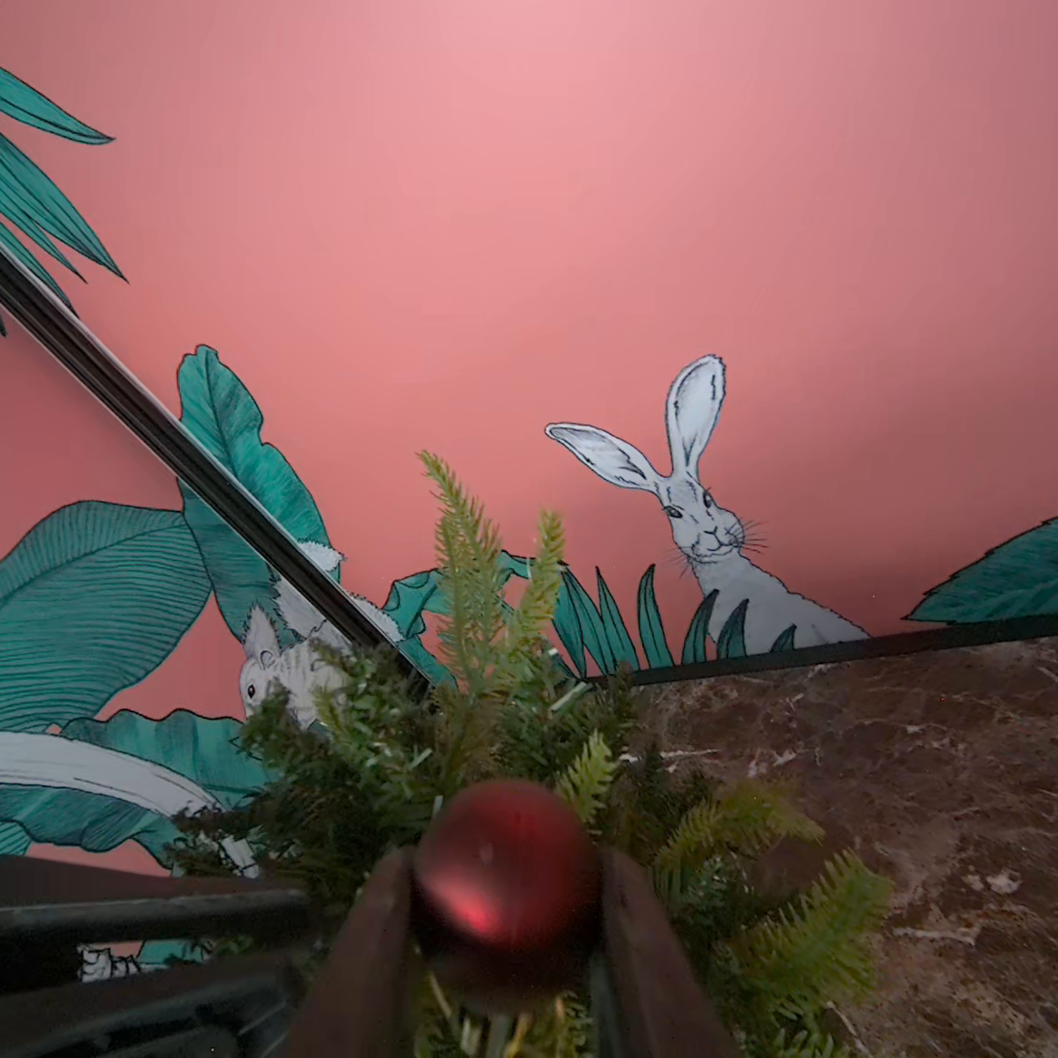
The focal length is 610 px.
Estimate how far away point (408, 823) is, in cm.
17.4
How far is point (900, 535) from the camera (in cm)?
46.9
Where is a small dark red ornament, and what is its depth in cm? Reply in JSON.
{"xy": [505, 866], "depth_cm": 7.8}
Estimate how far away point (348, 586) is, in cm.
84.3
